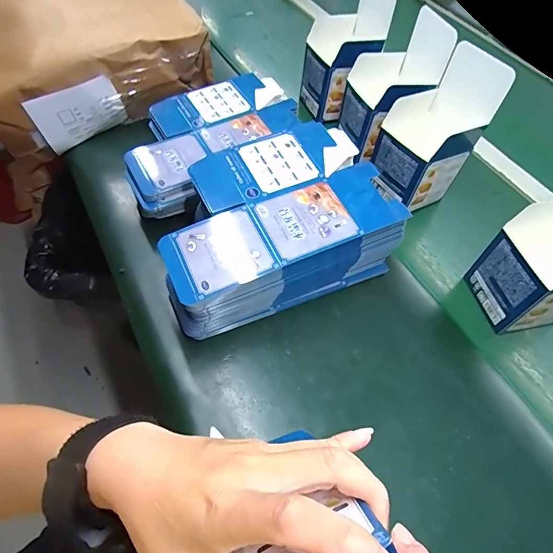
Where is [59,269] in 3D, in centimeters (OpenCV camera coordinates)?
(-38.8, -1.2, 69.9)

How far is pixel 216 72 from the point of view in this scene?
68.3cm

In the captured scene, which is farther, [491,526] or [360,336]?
[360,336]

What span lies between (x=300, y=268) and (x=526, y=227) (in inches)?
9.02

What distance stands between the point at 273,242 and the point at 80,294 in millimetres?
458

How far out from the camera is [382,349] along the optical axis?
0.422 metres

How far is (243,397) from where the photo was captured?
38.6 cm

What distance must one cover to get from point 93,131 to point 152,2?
0.203 metres

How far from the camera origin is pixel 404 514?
336mm

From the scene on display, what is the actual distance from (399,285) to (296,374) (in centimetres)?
16.4

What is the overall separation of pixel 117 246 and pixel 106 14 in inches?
13.10

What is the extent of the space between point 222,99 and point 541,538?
1.915 feet

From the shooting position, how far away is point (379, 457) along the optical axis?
36.5 centimetres

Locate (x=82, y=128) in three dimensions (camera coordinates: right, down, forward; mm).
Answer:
(-267, -204, 539)

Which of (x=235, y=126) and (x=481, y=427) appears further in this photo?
(x=235, y=126)

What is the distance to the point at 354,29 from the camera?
0.585 m

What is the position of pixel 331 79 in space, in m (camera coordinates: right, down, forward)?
(0.079, -0.284, 0.563)

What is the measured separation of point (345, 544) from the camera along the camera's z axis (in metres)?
0.138

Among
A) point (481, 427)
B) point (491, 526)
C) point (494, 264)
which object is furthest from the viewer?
point (494, 264)

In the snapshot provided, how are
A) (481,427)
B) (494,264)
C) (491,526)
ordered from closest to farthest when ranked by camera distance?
(491,526), (481,427), (494,264)

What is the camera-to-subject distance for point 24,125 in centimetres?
51.1

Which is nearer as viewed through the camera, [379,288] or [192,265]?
[192,265]

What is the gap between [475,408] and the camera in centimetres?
39.0
